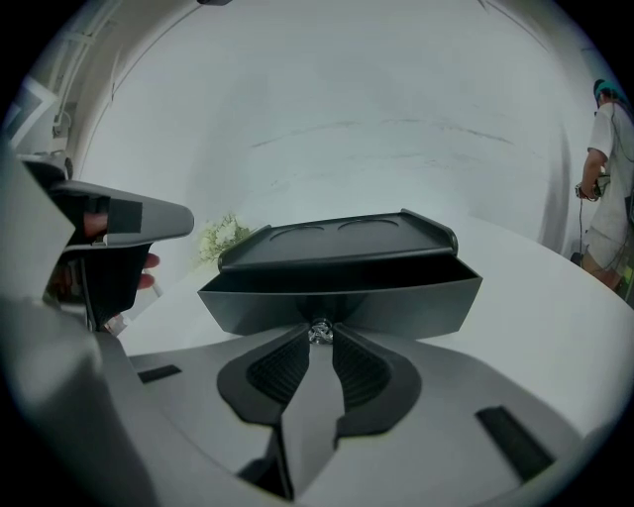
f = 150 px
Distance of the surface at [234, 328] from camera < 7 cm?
no

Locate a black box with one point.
[337, 239]

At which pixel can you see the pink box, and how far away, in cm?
not in frame

